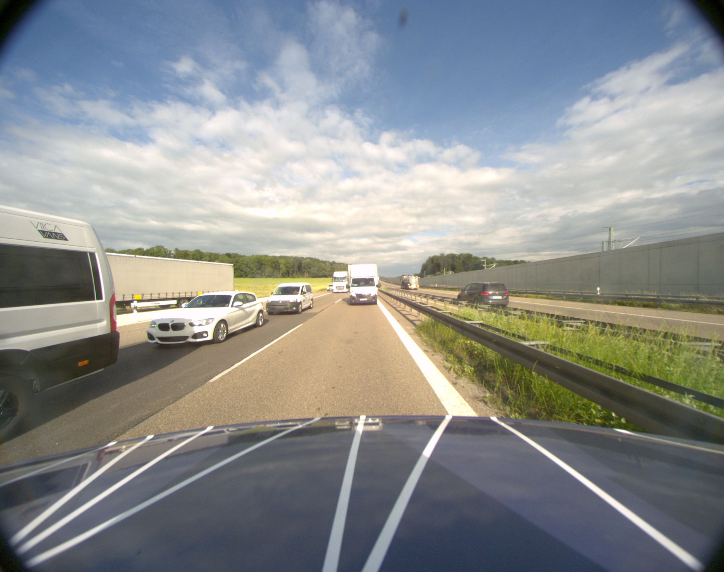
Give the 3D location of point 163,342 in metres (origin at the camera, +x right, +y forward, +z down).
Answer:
(-4.94, 6.27, 1.32)

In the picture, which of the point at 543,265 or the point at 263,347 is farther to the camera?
the point at 543,265

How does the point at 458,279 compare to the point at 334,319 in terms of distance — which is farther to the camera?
the point at 458,279

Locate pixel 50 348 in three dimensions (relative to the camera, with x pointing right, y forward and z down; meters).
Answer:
(-3.70, 3.01, 0.70)

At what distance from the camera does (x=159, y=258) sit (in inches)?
763

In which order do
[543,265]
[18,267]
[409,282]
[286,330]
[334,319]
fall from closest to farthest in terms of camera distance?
[18,267] < [286,330] < [334,319] < [543,265] < [409,282]

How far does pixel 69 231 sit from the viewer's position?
332 cm

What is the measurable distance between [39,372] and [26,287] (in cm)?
148

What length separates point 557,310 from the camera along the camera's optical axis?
1511 centimetres

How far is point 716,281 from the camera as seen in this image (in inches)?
710

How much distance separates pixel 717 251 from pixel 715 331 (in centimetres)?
1659

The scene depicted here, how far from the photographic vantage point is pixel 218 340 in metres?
7.03

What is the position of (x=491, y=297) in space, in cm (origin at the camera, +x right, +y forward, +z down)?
(683, 1359, 48)

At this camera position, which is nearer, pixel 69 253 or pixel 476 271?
pixel 69 253

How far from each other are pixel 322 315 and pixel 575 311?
14.5m

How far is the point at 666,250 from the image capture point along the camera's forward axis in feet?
69.1

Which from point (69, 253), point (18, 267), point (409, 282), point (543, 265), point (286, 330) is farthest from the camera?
point (409, 282)

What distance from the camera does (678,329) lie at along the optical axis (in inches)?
354

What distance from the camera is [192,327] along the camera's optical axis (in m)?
6.41

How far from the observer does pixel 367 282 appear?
67.1 feet

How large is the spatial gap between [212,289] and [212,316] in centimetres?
1946

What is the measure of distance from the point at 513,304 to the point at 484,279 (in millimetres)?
43755

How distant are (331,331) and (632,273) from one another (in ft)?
98.8
